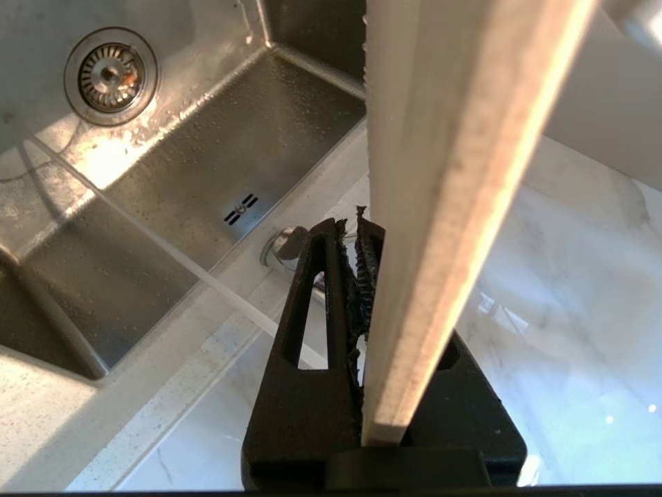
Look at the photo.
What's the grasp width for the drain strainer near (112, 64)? About 11 centimetres.
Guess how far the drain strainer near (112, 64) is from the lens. About 51 centimetres.
